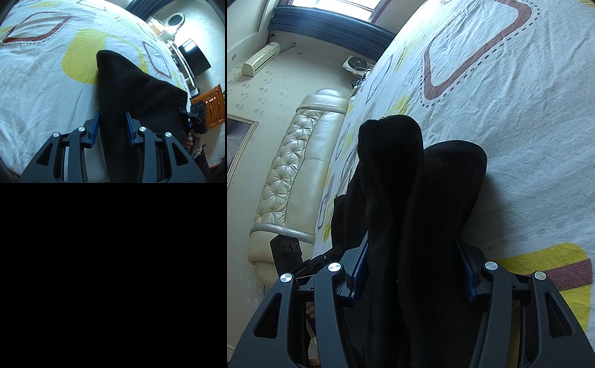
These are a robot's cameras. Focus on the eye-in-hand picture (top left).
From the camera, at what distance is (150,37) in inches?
22.75

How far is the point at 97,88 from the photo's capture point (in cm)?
14.7

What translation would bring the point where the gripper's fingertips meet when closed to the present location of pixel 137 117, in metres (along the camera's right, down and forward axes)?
(0.042, 0.009, 0.006)

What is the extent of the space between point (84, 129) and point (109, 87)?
2.55 inches

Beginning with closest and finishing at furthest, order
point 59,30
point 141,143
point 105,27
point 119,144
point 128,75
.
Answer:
point 141,143, point 119,144, point 128,75, point 59,30, point 105,27

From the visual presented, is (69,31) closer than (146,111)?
No

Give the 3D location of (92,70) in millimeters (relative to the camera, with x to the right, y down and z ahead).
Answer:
(-37, -38, 155)

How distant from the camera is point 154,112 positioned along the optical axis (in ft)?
0.50

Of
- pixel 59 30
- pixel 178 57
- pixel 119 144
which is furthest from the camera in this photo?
pixel 178 57

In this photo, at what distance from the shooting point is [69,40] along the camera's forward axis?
155 millimetres

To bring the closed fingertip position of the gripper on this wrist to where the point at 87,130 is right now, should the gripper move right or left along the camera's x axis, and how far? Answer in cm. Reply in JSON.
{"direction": "left", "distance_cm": 2.4}

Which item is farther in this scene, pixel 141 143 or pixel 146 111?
pixel 146 111

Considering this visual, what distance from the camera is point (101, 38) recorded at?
0.21 metres

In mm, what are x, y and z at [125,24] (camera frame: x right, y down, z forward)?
(82, -408, 411)

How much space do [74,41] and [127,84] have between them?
154 mm

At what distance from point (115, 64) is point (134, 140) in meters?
0.10

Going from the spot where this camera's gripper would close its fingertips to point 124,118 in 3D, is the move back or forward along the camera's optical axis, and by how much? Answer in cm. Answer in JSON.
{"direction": "back", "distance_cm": 2.0}

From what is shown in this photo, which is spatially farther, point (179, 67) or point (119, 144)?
point (179, 67)

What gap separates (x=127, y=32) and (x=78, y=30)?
9.97 inches

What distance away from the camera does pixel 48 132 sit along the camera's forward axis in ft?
0.27

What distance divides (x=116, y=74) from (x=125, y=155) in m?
0.11

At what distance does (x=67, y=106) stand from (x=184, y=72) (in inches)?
76.83

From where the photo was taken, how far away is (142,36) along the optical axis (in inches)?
17.53

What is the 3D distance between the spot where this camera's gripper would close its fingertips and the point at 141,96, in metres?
0.06

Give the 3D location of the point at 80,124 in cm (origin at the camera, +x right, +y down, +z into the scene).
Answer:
(-4.4, 4.7, 11.0)

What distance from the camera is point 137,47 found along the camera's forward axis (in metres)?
0.31

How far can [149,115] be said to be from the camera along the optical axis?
0.481ft
